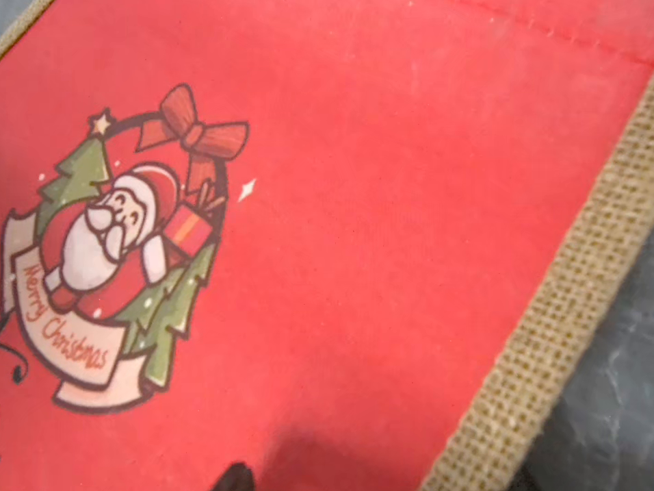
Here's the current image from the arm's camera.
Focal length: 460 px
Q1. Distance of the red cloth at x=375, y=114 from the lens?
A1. The depth is 12.6 cm.

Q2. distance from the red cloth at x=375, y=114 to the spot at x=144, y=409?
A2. Around 9.6 cm.

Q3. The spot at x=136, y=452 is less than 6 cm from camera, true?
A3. No.

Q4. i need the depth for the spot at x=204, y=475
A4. Around 11.6 cm.

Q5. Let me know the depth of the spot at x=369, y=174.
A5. About 12.1 cm from the camera.

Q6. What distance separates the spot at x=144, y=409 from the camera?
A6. About 12.9 cm from the camera.

